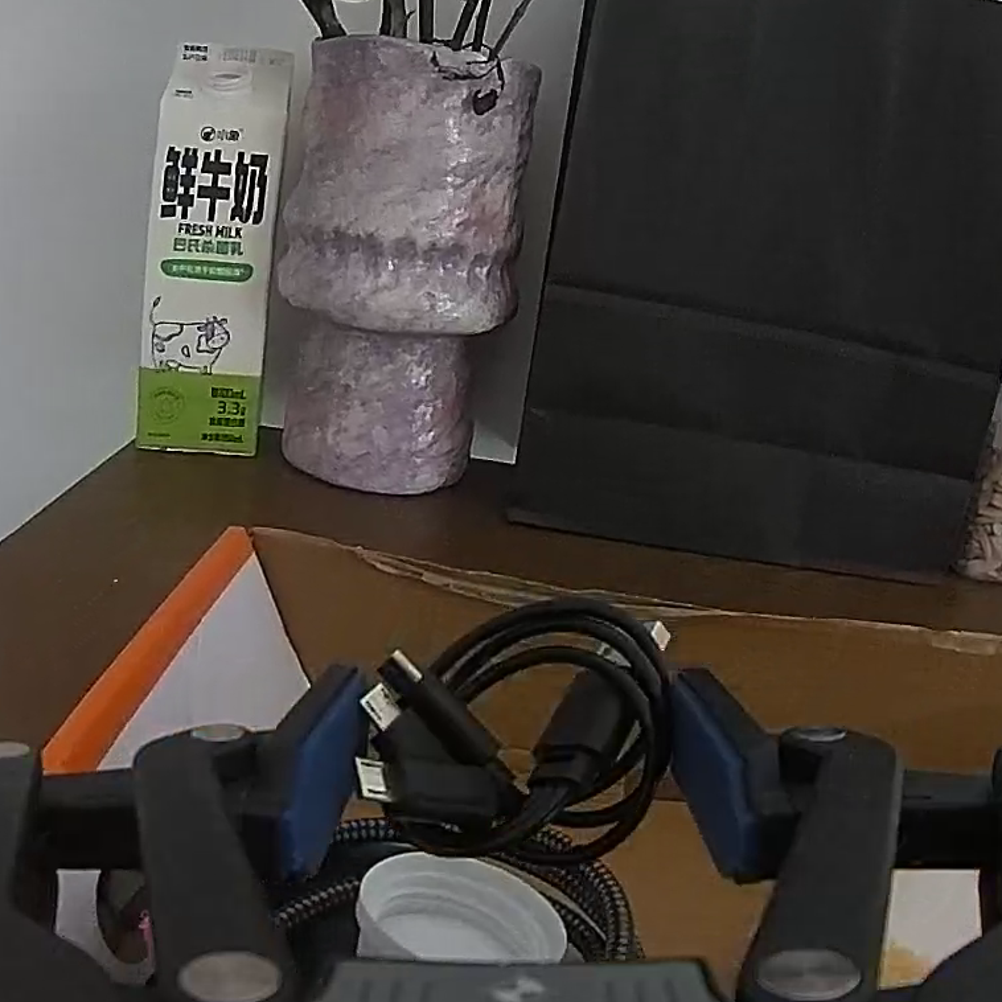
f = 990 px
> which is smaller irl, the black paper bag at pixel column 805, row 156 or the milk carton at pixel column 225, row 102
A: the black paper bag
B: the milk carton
B
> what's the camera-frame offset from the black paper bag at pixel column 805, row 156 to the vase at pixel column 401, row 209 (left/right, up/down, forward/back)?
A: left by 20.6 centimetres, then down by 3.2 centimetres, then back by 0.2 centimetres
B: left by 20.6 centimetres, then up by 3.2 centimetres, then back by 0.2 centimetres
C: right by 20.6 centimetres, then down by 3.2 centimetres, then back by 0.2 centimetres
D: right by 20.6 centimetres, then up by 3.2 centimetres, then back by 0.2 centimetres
A
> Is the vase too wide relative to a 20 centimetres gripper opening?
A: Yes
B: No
B
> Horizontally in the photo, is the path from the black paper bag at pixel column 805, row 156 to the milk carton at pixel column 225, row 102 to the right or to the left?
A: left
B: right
A
